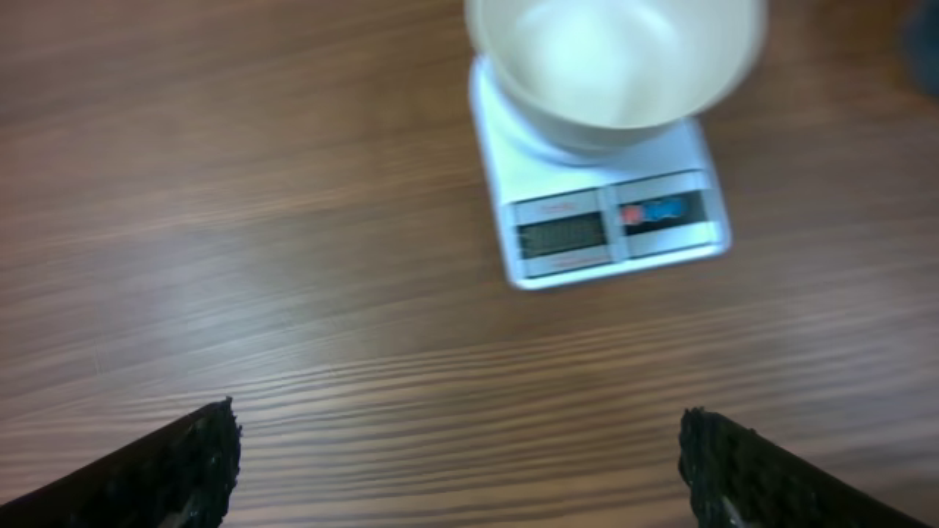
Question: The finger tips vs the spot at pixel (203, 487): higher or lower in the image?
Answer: In the image, the finger tips appear higher than the spot at pixel (203, 487).

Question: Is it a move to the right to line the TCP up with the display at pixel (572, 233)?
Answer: yes

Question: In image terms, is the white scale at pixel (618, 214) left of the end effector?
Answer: no

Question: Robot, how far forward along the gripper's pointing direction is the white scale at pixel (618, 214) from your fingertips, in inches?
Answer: 9.7 in in the pointing direction.

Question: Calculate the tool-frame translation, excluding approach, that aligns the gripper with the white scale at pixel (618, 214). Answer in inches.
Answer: The gripper should go 4.1 in right and 1.7 in down.

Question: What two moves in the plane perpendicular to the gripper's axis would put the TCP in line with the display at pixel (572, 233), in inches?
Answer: Aligning the claw with the display at pixel (572, 233) in the gripper's own frame takes 2.8 in right and 2.2 in down.

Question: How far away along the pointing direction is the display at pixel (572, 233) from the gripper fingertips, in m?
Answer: 0.238 m ahead.

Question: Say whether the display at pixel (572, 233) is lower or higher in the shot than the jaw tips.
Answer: In the shot, the display at pixel (572, 233) appears higher than the jaw tips.

